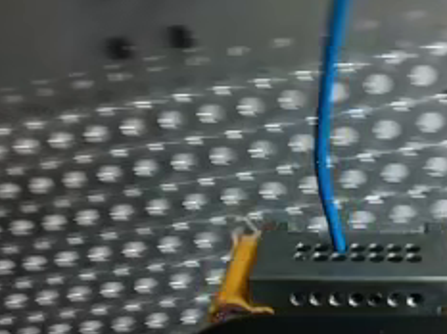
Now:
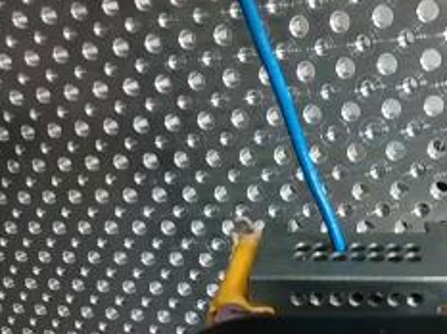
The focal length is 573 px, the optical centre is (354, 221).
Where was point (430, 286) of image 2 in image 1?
moved
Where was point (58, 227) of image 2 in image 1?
out of view
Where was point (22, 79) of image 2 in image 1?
out of view
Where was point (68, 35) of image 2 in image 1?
out of view
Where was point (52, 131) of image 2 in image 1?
out of view
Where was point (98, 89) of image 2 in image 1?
out of view
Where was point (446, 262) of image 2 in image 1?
on the gripper
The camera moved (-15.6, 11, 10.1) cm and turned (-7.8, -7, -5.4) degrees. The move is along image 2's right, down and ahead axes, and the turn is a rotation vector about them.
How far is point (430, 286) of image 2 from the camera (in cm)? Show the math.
Match in image 1: it moved, so can't triangulate
Depth by eye ≈ 11.1 cm
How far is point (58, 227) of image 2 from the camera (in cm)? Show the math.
Match in image 1: out of view, so can't triangulate
Depth by eye ≈ 36.3 cm
